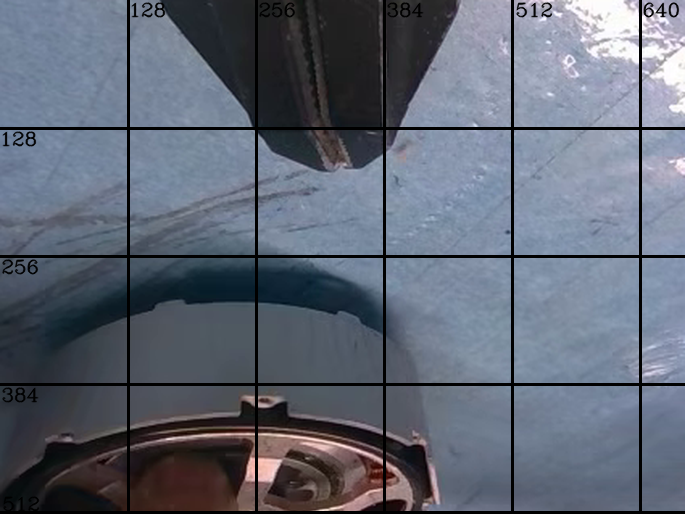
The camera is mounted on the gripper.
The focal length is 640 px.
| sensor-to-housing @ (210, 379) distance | 13.7 cm |
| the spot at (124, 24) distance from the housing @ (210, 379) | 7.1 cm |
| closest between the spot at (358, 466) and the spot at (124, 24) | The spot at (124, 24) |
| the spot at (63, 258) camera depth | 15.4 cm |
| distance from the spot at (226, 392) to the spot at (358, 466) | 4.1 cm |
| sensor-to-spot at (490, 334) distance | 18.8 cm |
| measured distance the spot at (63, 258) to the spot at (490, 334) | 11.6 cm |
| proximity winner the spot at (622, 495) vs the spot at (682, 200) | The spot at (682, 200) |
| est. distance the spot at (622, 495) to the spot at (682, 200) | 19.2 cm |
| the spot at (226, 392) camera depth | 13.5 cm |
